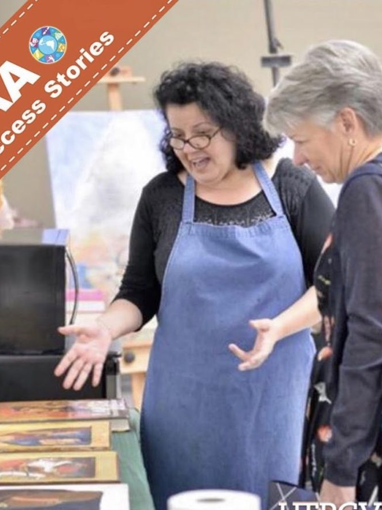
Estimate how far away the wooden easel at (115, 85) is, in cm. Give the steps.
Opposite edges: (137, 75), (110, 110)
True span ~ 19.1 cm
Span in pixels = sqrt((137 - 110)**2 + (110 - 75)**2) = 44 px
Focal length ~ 1810 px
Distance = focal length * true span / span in pixels = 1810 * 19.1 / 44 = 785.7 cm
